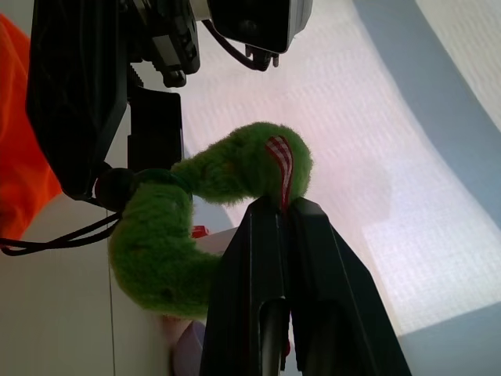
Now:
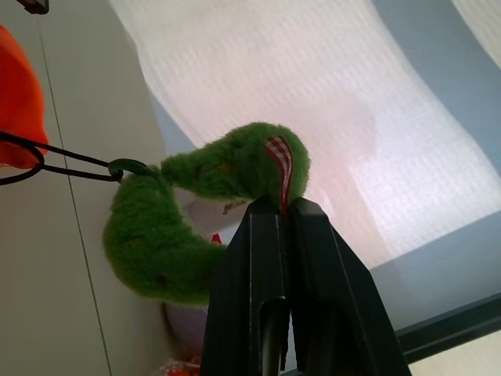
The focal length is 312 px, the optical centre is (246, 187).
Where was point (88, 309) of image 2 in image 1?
[104, 353]
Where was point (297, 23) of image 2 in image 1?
[323, 92]
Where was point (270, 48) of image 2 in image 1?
[296, 112]
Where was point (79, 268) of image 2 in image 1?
[102, 309]
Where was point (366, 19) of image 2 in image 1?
[389, 95]
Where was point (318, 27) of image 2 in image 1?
[344, 98]
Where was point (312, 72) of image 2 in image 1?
[335, 138]
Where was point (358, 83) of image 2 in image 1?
[377, 152]
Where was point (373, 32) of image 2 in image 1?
[394, 108]
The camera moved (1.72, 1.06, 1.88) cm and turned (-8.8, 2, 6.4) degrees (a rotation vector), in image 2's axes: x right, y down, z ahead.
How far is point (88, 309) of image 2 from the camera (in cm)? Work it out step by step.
In image 1: (104, 353)
Lens distortion: small
With the camera's turn undone = (104, 353) rotated by (8.8, -2, -6.4) degrees = (117, 312)
Parallax in x = 117 - 88 = 29 px
Pixels from centre = 117 - 246 = -129 px
Depth = (focal length · move right - pixels from centre · move ahead) / parallax = (312 · 1.72 - (-129) · 1.88) / 29 = (536.64 - (-242.52)) / 29 = 779.16 / 29 = 26.9 cm
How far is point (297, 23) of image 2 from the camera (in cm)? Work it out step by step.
In image 1: (323, 92)
Lens distortion: small
With the camera's turn undone = (323, 92) rotated by (8.8, -2, -6.4) degrees = (302, 30)
Parallax in y = 30 - 23 = 7 px, too small to triangulate
Depth by eye ≈ 77.3 cm
